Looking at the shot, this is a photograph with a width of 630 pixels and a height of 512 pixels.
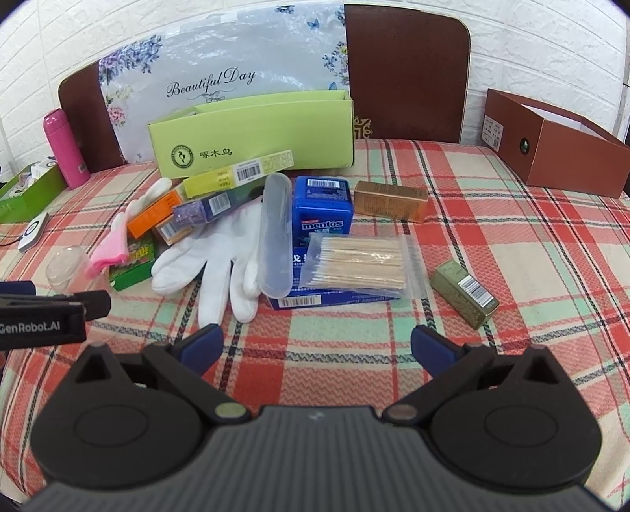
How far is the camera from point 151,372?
0.073 m

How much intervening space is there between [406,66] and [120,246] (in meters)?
0.478

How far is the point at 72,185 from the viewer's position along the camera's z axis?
488 millimetres

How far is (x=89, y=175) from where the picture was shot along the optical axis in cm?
52.4

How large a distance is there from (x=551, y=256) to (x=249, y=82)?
51.1cm

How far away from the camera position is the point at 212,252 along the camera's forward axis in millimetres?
250

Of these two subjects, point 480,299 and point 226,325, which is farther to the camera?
point 226,325

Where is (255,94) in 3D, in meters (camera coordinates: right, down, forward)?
(-0.104, -0.274, 0.441)

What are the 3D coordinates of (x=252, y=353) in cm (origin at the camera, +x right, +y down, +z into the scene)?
(-4.8, 7.4, 20.8)

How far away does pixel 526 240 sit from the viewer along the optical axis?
27.6 centimetres

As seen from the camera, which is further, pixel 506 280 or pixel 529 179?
pixel 529 179

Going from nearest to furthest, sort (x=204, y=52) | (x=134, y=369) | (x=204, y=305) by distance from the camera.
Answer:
(x=134, y=369) < (x=204, y=305) < (x=204, y=52)

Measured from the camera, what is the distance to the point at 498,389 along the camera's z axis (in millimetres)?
57

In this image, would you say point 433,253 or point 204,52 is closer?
point 433,253

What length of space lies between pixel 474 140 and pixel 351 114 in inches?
12.58

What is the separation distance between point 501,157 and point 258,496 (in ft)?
1.752

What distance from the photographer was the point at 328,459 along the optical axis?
4.3 cm

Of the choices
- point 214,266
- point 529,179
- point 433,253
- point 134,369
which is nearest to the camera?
point 134,369

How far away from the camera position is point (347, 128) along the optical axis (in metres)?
0.327

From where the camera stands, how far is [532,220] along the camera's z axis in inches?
11.76

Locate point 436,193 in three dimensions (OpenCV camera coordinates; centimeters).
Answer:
(15.1, -7.7, 34.3)

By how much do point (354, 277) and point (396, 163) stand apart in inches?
9.68

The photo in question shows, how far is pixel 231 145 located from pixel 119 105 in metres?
0.335
